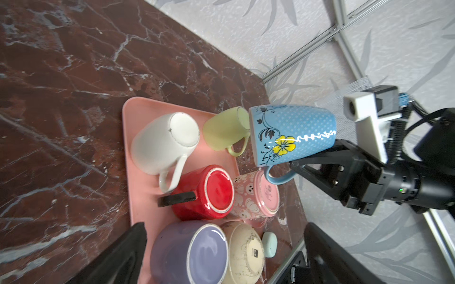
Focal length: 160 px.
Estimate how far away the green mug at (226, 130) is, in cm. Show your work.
Real size ≈ 10.8 cm
Opposite edges: (220, 150), (234, 107)
Size in pixels = √((234 − 220)² + (150 − 107)²) = 45 px
Distance from the camera = focal length × real size / size in pixels = 160 × 10.8 / 45 = 38.4 cm
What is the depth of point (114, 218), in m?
0.225
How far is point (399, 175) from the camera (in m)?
0.207
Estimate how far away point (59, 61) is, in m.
0.237
